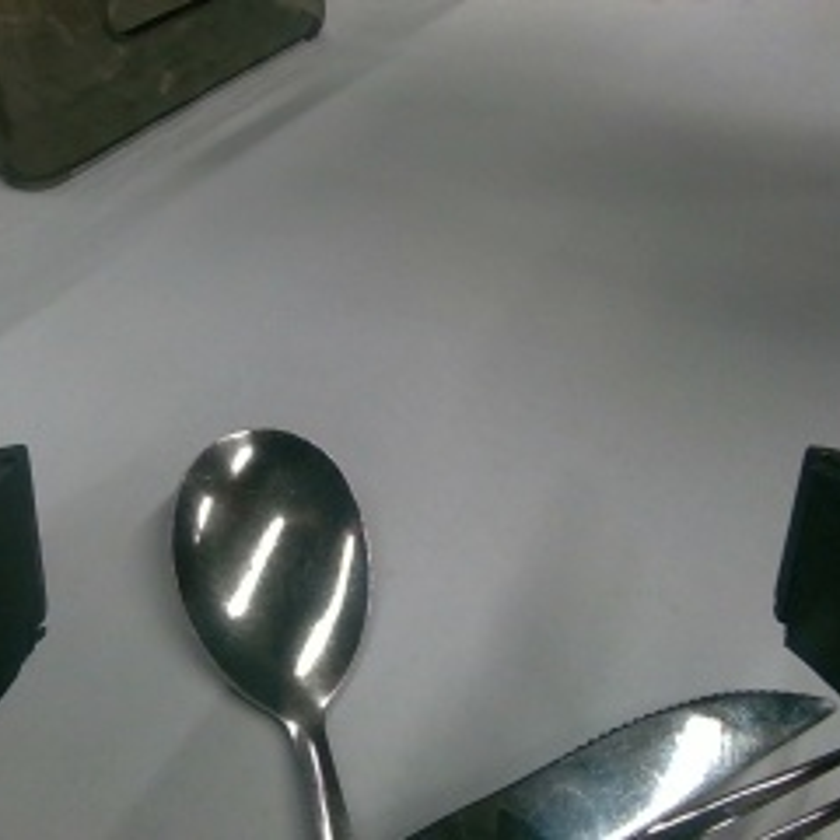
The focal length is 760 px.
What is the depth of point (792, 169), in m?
0.266
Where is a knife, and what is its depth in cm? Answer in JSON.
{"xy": [621, 782], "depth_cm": 12.2}
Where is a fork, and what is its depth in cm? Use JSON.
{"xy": [764, 792], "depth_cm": 12.5}
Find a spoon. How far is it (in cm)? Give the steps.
Location: (271, 533)
Edge pixels: (203, 641), (357, 630)
Size in pixels = √((357 − 203)² + (641 − 630)²) = 154 px
Actual size ≈ 2.7 cm
Distance from the camera = focal length × actual size / size in pixels = 760 × 2.7 / 154 = 13.3 cm
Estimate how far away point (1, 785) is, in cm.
11.6
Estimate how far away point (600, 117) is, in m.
0.276
